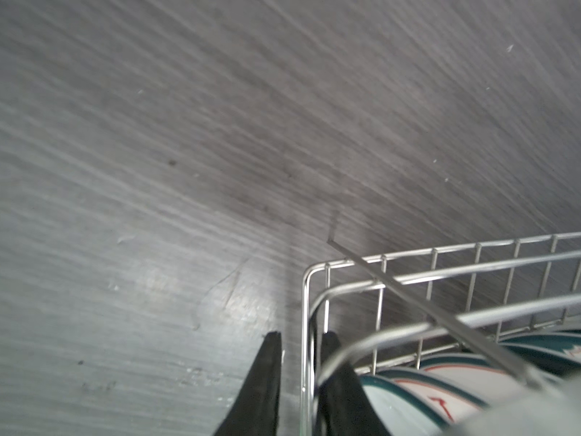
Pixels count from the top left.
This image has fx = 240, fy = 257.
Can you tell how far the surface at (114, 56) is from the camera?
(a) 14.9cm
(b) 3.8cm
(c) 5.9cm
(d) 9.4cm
(d)
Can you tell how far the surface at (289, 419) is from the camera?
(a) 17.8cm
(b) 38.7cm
(a)
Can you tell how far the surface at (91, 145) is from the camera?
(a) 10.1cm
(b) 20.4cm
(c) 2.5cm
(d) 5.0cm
(a)
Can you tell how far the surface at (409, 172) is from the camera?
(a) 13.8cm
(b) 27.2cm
(a)
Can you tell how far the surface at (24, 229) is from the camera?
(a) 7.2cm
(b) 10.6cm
(b)
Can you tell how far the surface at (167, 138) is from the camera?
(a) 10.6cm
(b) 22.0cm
(a)
